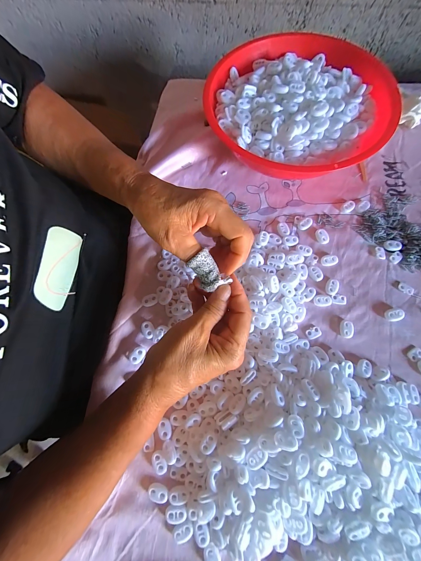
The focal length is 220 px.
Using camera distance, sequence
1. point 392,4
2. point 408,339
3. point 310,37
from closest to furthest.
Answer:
point 408,339 → point 310,37 → point 392,4

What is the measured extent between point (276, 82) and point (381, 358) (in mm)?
388

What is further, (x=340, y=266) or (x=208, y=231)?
(x=340, y=266)

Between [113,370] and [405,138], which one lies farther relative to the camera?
[405,138]

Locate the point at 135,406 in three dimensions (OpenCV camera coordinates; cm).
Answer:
(-6.4, 10.9, 19.1)

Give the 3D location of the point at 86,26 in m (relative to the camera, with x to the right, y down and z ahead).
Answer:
(-0.282, -0.576, 0.504)

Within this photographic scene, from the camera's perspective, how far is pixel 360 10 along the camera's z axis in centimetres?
44.6

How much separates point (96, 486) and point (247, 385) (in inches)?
6.46

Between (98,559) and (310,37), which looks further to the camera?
(310,37)

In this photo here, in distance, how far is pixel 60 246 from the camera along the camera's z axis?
212 millimetres

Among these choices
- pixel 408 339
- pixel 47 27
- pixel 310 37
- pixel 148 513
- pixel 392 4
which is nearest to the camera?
pixel 148 513

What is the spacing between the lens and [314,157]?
0.283m

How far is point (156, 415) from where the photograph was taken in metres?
0.195

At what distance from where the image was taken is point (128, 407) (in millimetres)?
194

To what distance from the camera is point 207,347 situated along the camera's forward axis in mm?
199

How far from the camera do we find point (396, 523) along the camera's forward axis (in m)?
0.205

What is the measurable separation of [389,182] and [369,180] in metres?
0.030

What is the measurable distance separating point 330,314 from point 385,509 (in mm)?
188

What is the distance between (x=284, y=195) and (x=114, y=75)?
63.8 centimetres

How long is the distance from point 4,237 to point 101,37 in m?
0.648

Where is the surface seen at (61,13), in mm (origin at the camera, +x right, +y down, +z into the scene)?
(-328, -587, 489)

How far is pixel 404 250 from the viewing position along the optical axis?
1.007 ft

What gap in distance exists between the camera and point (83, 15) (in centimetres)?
48.8
